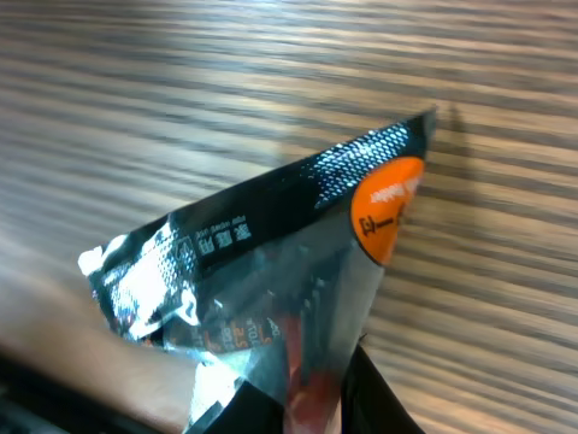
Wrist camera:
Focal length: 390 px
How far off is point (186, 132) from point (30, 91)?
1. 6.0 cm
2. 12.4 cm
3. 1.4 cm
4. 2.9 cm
1. 6.0 cm
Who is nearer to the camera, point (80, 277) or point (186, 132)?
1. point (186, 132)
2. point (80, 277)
1. point (186, 132)
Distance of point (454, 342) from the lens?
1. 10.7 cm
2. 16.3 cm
1. 10.7 cm
